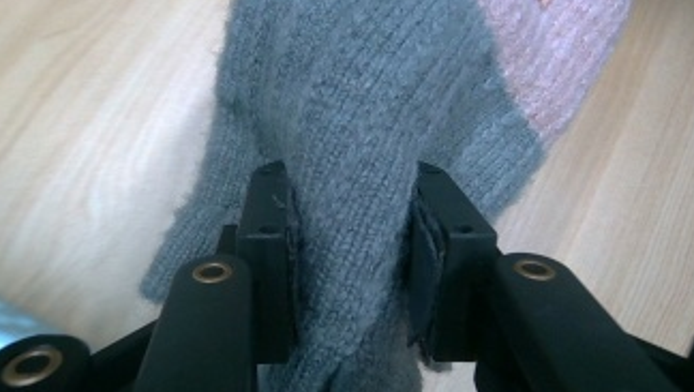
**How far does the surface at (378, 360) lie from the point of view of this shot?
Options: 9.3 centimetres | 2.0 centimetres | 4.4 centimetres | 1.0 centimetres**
9.3 centimetres

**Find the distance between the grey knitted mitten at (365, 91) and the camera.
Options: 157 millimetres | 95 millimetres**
95 millimetres

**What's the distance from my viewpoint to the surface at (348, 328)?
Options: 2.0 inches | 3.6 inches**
3.6 inches

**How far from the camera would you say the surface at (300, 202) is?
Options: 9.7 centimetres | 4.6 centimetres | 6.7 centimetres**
9.7 centimetres

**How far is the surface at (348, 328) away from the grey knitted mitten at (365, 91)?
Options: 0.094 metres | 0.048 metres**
0.048 metres

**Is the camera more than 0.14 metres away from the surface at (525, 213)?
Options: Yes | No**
Yes

